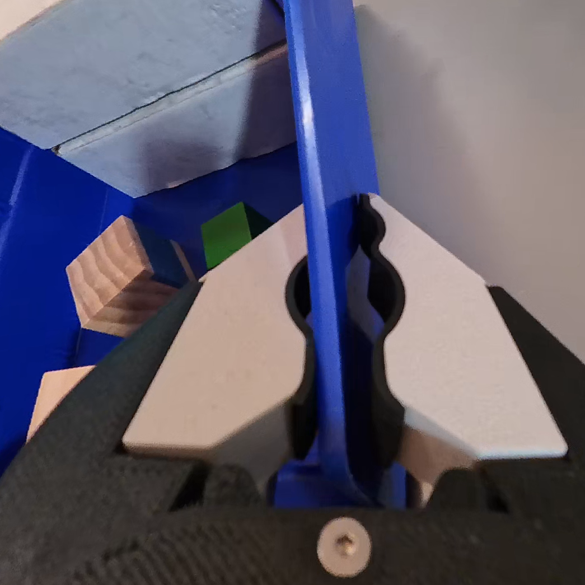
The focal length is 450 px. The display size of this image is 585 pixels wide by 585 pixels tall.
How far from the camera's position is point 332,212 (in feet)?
0.348

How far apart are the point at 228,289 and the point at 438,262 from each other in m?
0.046

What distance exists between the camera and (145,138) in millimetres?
231

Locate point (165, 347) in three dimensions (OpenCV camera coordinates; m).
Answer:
(-0.021, 0.009, 0.084)

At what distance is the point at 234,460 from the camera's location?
7.0 centimetres

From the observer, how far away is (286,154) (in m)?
0.236

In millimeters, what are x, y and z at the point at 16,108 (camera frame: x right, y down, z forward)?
(-124, -86, 214)

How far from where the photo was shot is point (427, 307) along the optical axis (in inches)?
3.41

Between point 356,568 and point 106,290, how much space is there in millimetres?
180

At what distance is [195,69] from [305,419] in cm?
17.0

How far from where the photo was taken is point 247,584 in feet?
0.172

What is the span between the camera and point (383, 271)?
0.101m

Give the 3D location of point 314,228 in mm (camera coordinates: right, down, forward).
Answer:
(6, -15, 99)

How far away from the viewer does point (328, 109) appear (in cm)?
11.9

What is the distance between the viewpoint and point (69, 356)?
0.859ft
